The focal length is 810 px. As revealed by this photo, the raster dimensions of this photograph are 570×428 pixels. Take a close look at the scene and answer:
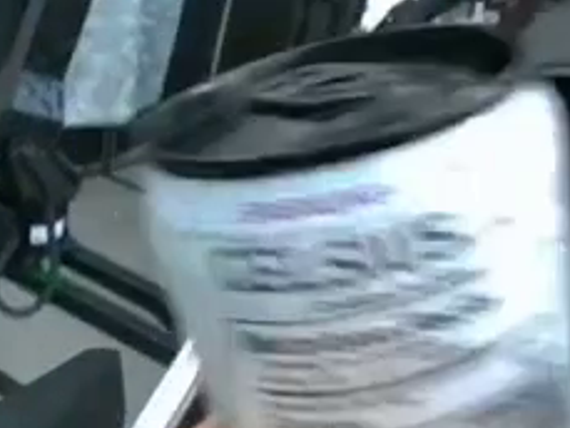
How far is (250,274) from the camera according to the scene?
0.318 ft

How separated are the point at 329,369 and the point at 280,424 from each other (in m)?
0.01

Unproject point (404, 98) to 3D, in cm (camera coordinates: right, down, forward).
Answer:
(1.5, -1.4, 10.2)

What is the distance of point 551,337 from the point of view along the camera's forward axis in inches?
3.97

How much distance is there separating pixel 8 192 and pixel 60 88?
0.10 m

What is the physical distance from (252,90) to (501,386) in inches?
2.12

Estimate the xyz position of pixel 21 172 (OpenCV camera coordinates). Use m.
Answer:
(-0.218, -0.033, 0.681)

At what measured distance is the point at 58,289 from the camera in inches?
27.68

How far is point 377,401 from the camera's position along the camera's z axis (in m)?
0.10

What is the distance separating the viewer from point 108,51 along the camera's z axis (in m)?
2.93

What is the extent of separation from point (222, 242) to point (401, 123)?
26 mm

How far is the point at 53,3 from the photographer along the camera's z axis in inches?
25.69

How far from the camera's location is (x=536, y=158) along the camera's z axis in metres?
0.10

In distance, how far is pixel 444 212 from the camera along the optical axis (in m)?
0.09

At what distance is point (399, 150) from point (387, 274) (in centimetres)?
1.4

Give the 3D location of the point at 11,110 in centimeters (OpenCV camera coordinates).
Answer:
(-21.6, -8.1, 65.0)

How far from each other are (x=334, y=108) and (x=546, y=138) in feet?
0.09

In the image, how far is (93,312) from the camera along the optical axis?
69.3 cm
